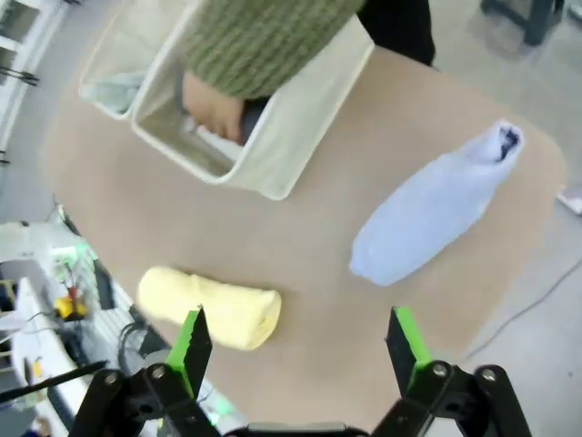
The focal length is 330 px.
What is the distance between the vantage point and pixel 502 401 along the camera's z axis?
75 mm

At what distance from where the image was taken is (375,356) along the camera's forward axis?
408 mm

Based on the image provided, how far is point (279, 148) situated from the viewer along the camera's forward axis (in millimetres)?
377

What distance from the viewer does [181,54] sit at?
42.2cm

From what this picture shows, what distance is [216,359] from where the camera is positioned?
50.5cm

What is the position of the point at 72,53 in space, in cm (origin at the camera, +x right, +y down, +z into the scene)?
(-217.5, -172.0, 242.0)

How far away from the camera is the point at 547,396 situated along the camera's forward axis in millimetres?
958

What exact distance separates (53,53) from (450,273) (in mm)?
4202

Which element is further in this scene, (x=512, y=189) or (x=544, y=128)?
(x=544, y=128)

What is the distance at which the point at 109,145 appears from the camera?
643 mm

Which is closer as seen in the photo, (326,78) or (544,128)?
(326,78)

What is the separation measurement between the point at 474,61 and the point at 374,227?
1257 millimetres

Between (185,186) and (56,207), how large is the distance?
2.513 feet

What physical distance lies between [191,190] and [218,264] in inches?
5.28

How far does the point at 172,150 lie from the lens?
38.7 cm

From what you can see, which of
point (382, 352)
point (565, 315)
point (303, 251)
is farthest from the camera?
point (565, 315)

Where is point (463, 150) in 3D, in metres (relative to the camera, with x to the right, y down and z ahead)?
(0.141, -0.063, 0.241)

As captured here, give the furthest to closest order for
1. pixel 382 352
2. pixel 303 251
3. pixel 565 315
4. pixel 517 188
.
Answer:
pixel 565 315 → pixel 303 251 → pixel 382 352 → pixel 517 188

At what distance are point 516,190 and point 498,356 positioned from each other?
3.525ft

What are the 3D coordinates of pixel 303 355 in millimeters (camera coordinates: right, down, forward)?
(17, 184, 448)

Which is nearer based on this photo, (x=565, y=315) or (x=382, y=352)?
(x=382, y=352)

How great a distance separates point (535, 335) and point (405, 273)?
112.6 centimetres

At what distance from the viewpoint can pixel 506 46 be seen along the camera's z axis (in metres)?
1.075
